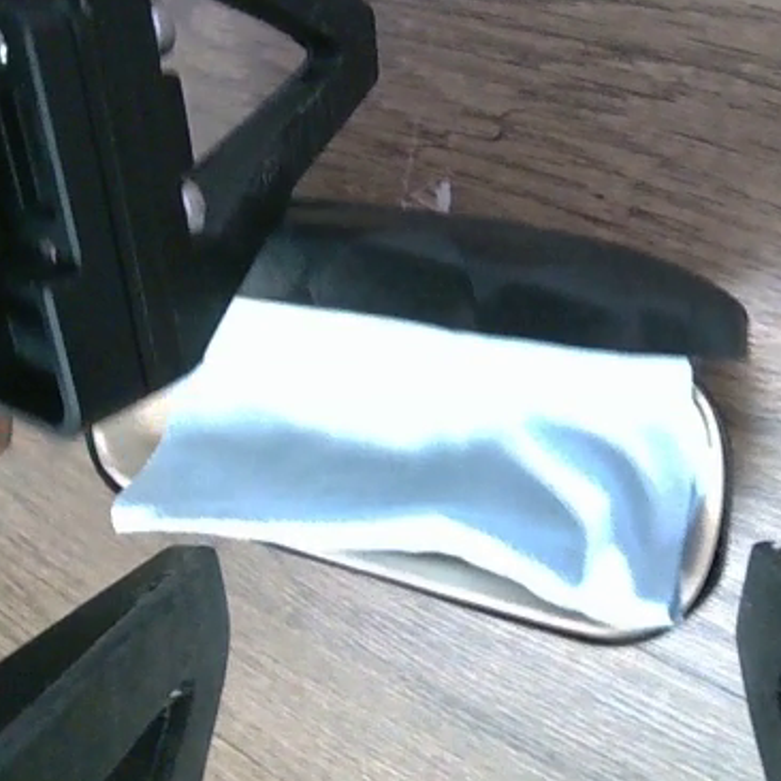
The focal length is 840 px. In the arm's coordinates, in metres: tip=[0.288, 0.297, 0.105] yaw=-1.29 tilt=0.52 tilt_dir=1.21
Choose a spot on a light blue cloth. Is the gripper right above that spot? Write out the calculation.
Light blue cloth: at (329, 429)
Going straight down, the gripper lands at: (647, 422)
Offset right in the picture ≈ -0.070 m
Offset up in the picture ≈ -0.008 m
Picture right, in the arm's axes = (cos(yaw), sin(yaw)) = (cos(-1.29), sin(-1.29)) = (0.277, -0.961)
Picture up, in the arm's axes = (-sin(yaw), cos(yaw)) = (0.961, 0.277)
Move = offset right × picture right + offset up × picture up = -0.070 × (0.277, -0.961) + (-0.008) × (0.961, 0.277) = (-0.027, 0.065) m
Goal = tip + move = (0.288, 0.297) + (-0.027, 0.065) = (0.261, 0.362) m
Length of the move = √((-0.027)² + 0.065²) = 0.070 m
Lined up (within 0.02 m)? 0.070 ≥ 0.02, so no
